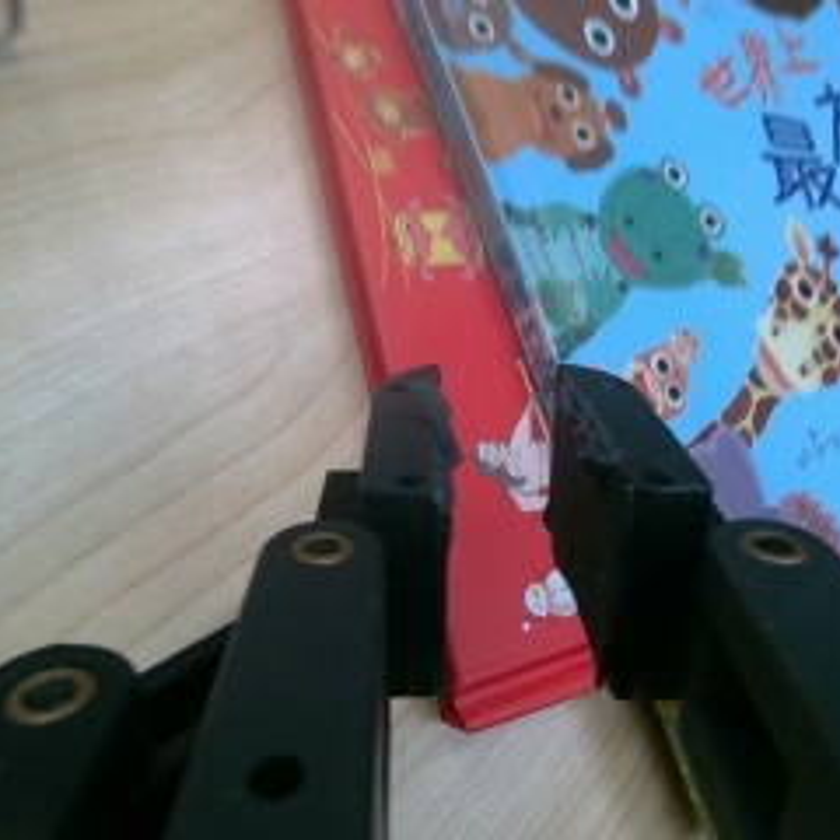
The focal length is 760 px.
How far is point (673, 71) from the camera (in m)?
0.19
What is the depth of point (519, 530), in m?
0.15
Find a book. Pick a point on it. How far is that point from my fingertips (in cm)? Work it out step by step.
Where the fingertips would meet: at (491, 433), depth ≈ 11.2 cm
Book: at (432, 320), depth ≈ 15.8 cm
Ahead = object depth − fingertip depth = 15.8 − 11.2 = 4.6 cm
Right of the fingertips ≈ -0.8 cm
Down from the fingertips ≈ -2.3 cm
Total distance = √(ahead² + right² + down²) = √(4.6² + (-0.8)² + (-2.3)²) = 5.2 cm
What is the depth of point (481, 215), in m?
0.16
